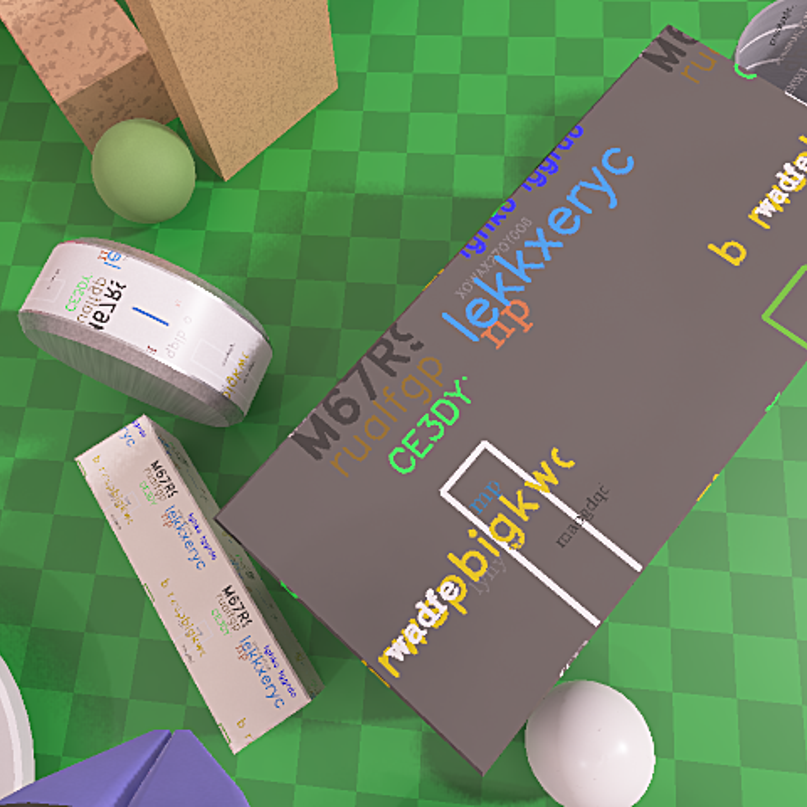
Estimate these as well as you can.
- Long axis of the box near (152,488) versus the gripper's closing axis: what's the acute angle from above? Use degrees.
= 57
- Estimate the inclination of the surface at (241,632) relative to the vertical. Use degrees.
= 90
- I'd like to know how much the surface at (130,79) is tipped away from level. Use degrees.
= 90
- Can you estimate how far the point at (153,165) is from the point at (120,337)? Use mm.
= 104
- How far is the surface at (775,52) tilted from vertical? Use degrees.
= 6
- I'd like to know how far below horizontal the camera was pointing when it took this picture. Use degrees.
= 74
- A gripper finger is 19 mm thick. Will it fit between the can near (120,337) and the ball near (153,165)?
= Yes
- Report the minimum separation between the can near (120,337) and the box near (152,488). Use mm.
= 9
